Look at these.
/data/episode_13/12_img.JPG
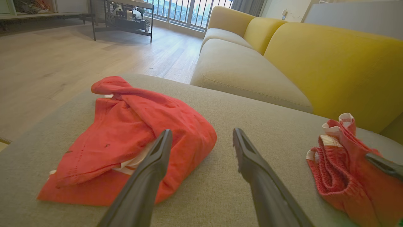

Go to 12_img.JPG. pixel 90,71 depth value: 1.11 metres
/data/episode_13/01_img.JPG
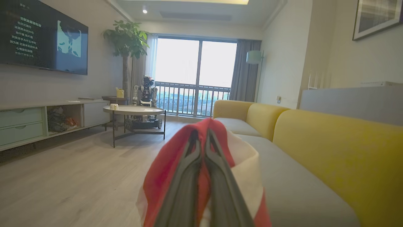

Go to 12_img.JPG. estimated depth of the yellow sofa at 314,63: 0.81 metres
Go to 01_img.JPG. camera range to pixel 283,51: 2.31 metres
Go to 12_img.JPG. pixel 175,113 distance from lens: 0.21 metres
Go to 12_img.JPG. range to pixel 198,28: 3.57 metres
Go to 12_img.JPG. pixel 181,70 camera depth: 1.57 metres
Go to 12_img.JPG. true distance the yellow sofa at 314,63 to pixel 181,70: 1.13 metres
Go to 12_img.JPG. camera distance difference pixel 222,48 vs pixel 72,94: 0.24 metres
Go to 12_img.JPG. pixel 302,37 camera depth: 1.00 metres
